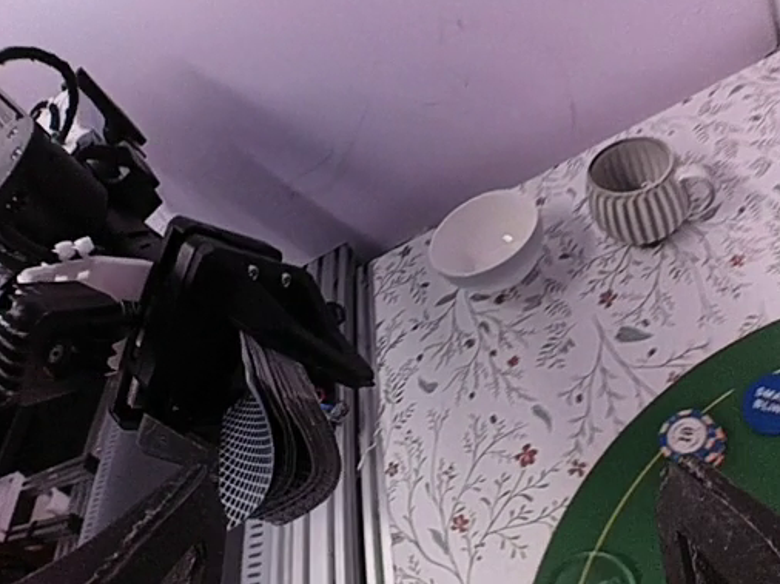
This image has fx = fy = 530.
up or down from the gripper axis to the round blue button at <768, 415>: Down.
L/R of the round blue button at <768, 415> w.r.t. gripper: Right.
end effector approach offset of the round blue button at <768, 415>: 0.156 m.
